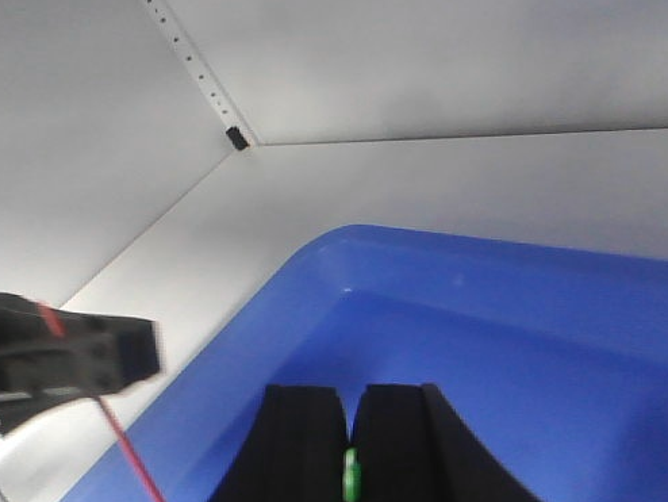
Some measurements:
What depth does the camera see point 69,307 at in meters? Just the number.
0.575

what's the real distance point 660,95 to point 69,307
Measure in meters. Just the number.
0.473

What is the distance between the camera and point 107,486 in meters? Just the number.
0.305

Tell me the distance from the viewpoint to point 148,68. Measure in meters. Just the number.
0.612

